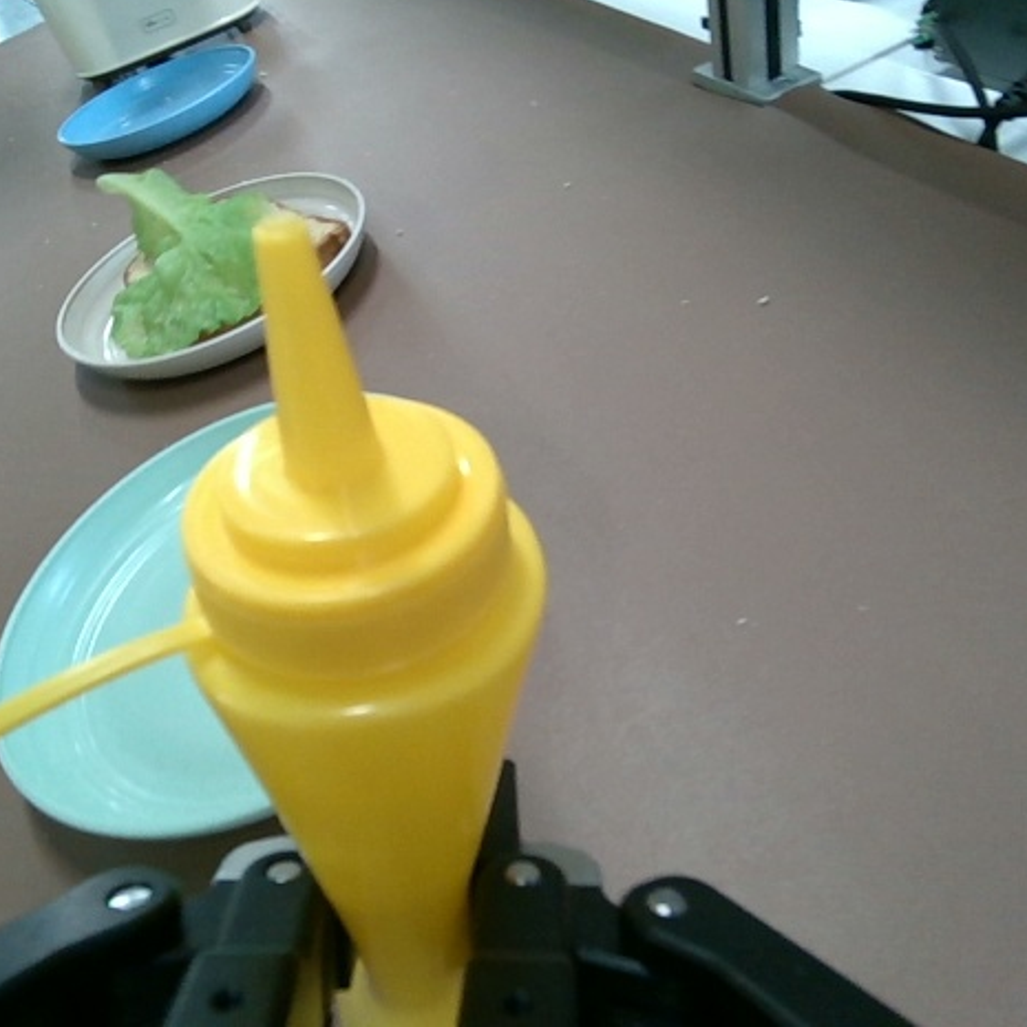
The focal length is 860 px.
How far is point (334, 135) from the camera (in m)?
0.67
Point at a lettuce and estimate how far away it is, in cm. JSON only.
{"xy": [199, 288], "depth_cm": 46.4}
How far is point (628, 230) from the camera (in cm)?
45.4
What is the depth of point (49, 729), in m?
0.30
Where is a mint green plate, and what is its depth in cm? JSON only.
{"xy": [135, 760], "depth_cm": 29.1}
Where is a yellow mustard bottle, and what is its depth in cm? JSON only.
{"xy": [365, 562], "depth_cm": 7.6}
